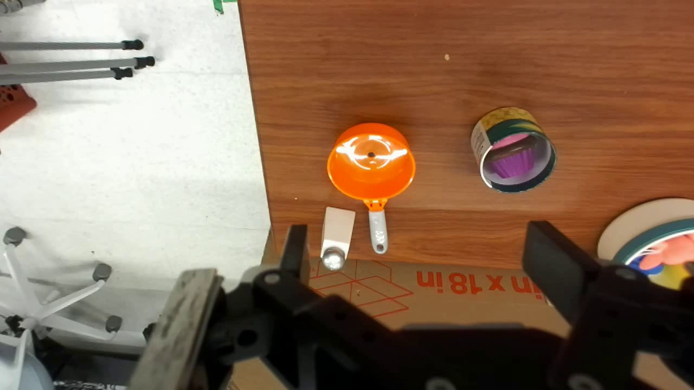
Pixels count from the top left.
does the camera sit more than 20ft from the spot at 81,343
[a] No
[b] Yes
[a]
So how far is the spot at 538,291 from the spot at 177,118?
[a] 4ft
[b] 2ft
[a]
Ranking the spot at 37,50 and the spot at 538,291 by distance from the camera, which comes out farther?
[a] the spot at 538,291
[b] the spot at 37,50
[b]
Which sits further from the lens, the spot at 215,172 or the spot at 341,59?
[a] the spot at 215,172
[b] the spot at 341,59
[a]
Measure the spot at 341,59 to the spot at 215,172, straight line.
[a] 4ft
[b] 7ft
[a]
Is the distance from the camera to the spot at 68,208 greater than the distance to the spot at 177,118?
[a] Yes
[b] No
[a]
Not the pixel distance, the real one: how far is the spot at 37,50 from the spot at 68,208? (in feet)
2ft.
